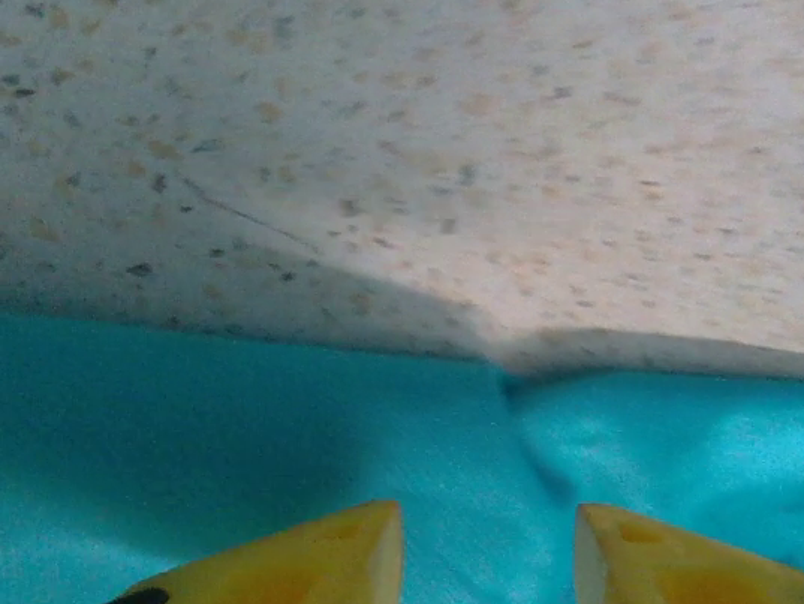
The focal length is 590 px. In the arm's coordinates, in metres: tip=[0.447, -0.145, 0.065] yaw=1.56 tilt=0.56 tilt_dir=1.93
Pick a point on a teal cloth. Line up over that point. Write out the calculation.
Teal cloth: at (157, 451)
Spot straight below the gripper: (391, 429)
Offset right in the image ≈ -0.045 m
Offset up in the image ≈ 0.007 m (measured in the arm's xy plane; from this camera angle, the point appears below the landing spot)
Image right, in the arm's axes = (cos(yaw), sin(yaw)) = (cos(1.56), sin(1.56)) = (0.011, 1.000)
Image up, in the arm's axes = (-sin(yaw), cos(yaw)) = (-1.000, 0.011)
Move = offset right × image right + offset up × image up = -0.045 × (0.011, 1.000) + 0.007 × (-1.000, 0.011) = (-0.007, -0.045) m
Goal = tip + move = (0.447, -0.145) + (-0.007, -0.045) = (0.440, -0.190) m
Distance to move = √((-0.007)² + (-0.045)²) = 0.046 m
Lined up before moving (within 0.02 m)? 0.046 ≥ 0.02, so no
